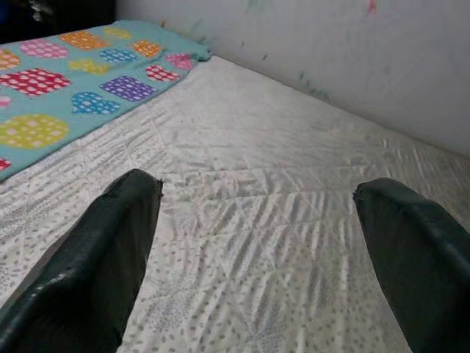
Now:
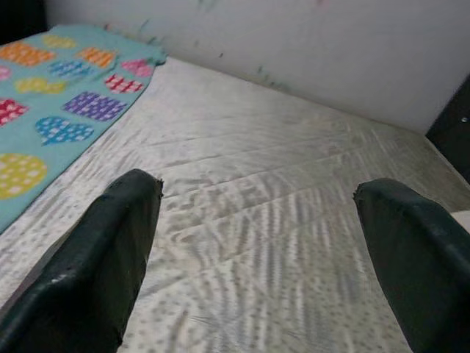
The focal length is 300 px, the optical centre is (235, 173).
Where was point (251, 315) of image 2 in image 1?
[205, 290]
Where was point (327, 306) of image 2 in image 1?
[290, 303]
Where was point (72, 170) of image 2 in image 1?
[89, 136]
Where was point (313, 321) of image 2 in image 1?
[269, 312]
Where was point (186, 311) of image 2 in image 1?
hidden
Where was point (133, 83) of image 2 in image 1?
[171, 74]
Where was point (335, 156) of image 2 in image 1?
[358, 167]
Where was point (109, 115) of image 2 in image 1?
[139, 97]
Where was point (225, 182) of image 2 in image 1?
[226, 170]
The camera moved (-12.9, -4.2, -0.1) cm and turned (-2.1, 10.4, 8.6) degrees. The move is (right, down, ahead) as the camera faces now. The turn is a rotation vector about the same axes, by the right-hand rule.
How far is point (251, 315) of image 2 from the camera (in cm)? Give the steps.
Same point in image 1: (205, 290)
Lens distortion: small
With the camera's turn undone = (205, 290) rotated by (2.1, -10.4, -8.6) degrees = (167, 288)
Parallax in x = 167 - 251 = -84 px
Pixels from centre = 167 - 235 = -68 px
Depth = (focal length * move right - pixels from centre * move ahead) / parallax = (300 * (-12.9) - (-68) * (-0.1)) / (-84) = (-3870 - 6.8) / (-84) = -3876.8 / (-84) = 46.2 cm
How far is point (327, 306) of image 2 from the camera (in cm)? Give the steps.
Same point in image 1: (290, 303)
Lens distortion: small
With the camera's turn undone = (290, 303) rotated by (2.1, -10.4, -8.6) degrees = (252, 282)
Parallax in x = 252 - 327 = -75 px
Pixels from centre = 252 - 235 = 17 px
Depth = (focal length * move right - pixels from centre * move ahead) / parallax = (300 * (-12.9) - 17 * (-0.1)) / (-75) = (-3870 - (-1.7)) / (-75) = -3868.3 / (-75) = 51.6 cm
